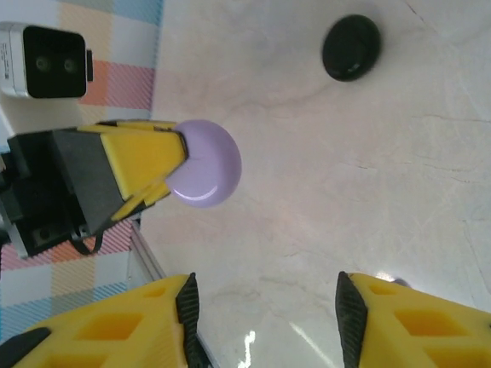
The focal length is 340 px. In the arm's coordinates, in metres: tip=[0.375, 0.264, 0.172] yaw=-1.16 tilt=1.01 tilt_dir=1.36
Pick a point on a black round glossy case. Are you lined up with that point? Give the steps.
Black round glossy case: pixel (350, 47)
Where the gripper would land if it went straight down: (487, 233)
Offset right in the image ≈ -0.075 m
Offset up in the image ≈ 0.130 m
Image right, in the arm's axes = (cos(yaw), sin(yaw)) = (cos(-1.16), sin(-1.16)) = (0.399, -0.917)
Image up, in the arm's axes = (-sin(yaw), cos(yaw)) = (0.917, 0.399)
Move = offset right × image right + offset up × image up = -0.075 × (0.399, -0.917) + 0.130 × (0.917, 0.399) = (0.089, 0.121) m
Goal = tip + move = (0.375, 0.264) + (0.089, 0.121) = (0.464, 0.385) m
Distance to move = √(0.089² + 0.121²) = 0.150 m
Lined up (within 0.02 m)? 0.150 ≥ 0.02, so no
